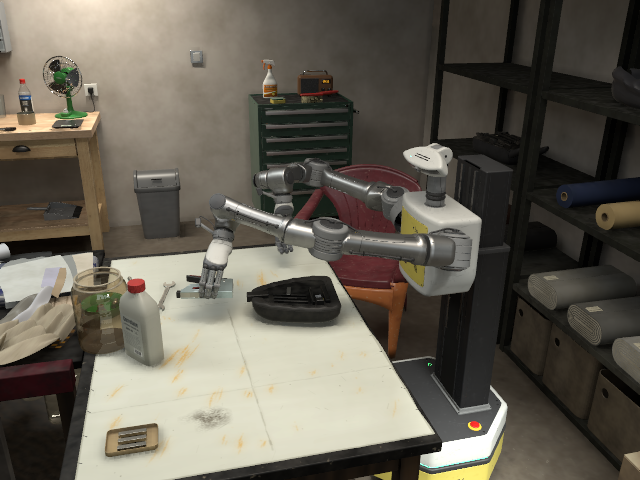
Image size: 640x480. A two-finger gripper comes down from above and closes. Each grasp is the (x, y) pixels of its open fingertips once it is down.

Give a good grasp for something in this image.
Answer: [[112, 446], [153, 438]]

